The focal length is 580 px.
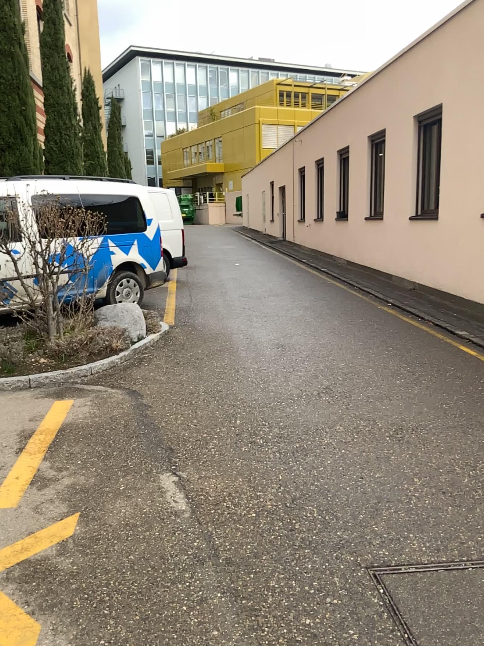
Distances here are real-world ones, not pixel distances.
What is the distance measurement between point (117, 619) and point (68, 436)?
186 cm

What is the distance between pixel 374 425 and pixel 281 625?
2.13 meters

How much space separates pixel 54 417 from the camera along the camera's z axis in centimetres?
422

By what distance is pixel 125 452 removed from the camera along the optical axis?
12.0 ft

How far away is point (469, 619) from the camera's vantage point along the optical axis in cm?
223

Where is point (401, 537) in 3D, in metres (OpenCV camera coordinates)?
(0.76, 1.02, 2.76)

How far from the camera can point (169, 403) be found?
178 inches

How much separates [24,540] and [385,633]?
1382mm

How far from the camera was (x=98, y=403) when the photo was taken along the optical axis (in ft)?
14.8

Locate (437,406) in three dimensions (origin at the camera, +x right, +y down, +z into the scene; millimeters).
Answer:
(1517, 646, 4513)

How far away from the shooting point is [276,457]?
141 inches

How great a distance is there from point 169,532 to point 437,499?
1431 mm

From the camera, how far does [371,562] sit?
257cm

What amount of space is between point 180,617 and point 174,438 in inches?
66.3

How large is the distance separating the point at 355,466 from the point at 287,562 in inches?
41.7

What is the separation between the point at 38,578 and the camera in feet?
7.93

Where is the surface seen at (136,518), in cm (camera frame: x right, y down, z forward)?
(-52, 97, 288)

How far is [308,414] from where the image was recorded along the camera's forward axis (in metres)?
4.30
